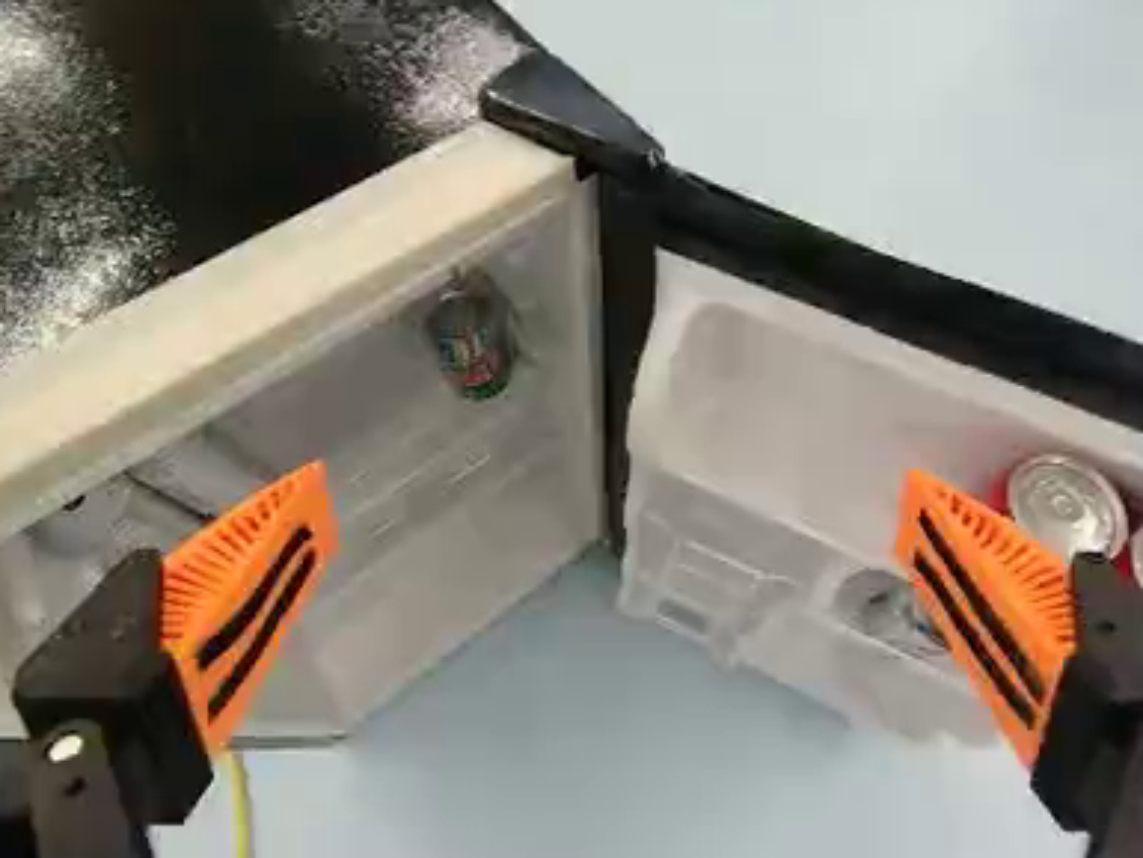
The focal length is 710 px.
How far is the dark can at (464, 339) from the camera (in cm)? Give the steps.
Actual span ≈ 7.4 cm
Opposite edges: (434, 350), (513, 323)
Span in pixels = √((513 - 434)² + (350 - 323)²) = 83 px
Depth = focal length · actual span / span in pixels = 710 · 7.4 / 83 = 63.3 cm
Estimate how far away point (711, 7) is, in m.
1.665
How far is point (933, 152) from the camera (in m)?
1.443
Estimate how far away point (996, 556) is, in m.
0.141
